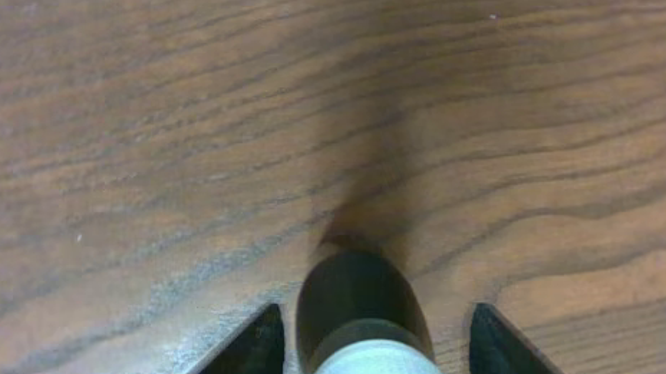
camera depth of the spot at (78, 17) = 7.2 in
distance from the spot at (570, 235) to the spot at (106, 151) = 7.3 in
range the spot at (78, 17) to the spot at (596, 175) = 8.4 in
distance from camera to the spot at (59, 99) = 7.2 in
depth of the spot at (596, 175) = 7.2 in
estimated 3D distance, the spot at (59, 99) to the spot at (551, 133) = 7.5 in
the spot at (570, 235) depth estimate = 7.2 in
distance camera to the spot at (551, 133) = 7.2 in
